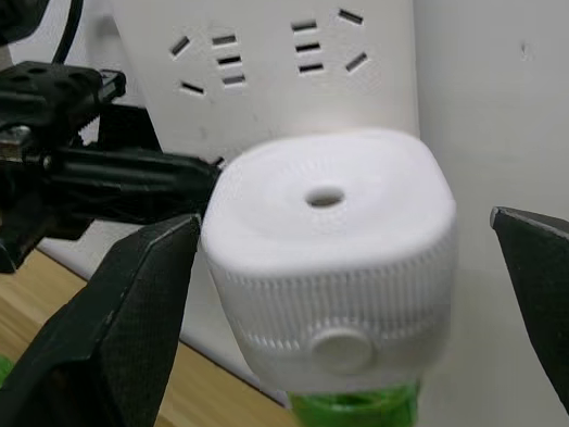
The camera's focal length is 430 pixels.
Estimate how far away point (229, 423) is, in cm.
32.2
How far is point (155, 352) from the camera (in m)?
0.074
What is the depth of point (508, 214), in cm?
9.6
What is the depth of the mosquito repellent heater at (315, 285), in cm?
8.8
